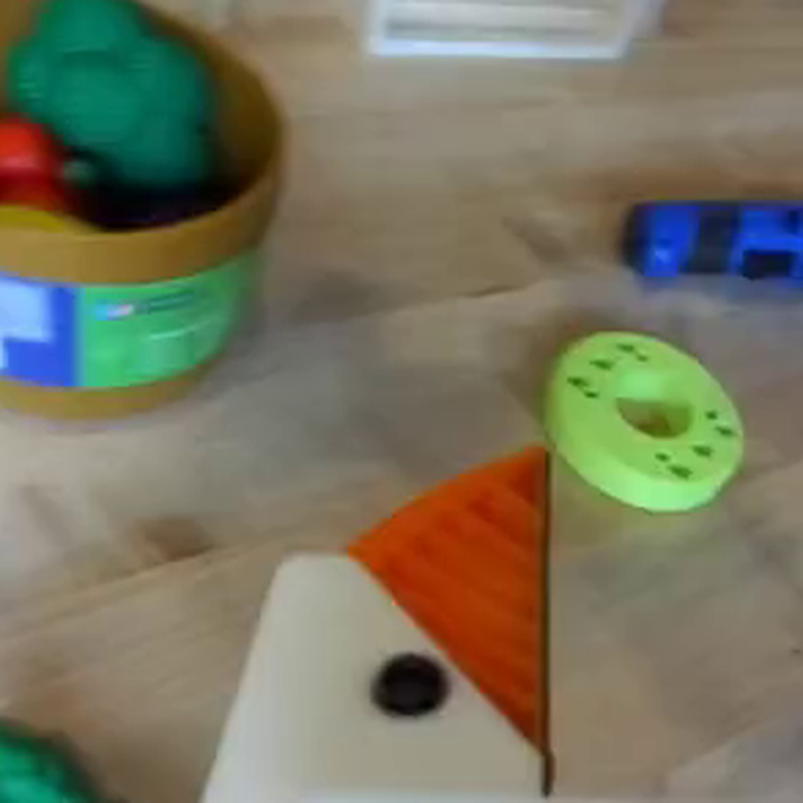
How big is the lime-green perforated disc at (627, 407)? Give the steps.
Actual size: about 9.0 cm
Opposite edges: (568, 349), (714, 494)
Size in the image = sqrt((714 - 568)^2 + (494 - 349)^2) = 206 px
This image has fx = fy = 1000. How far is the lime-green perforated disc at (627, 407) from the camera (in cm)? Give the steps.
Depth = focal length * actual size / size in the image = 1000 * 9.0 / 206 = 43.7 cm
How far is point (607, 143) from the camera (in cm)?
60.7
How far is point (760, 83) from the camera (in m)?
0.731
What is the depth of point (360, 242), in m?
0.477
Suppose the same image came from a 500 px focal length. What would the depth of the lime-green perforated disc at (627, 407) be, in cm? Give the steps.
Depth = focal length * actual size / size in the image = 500 * 9.0 / 206 = 21.8 cm
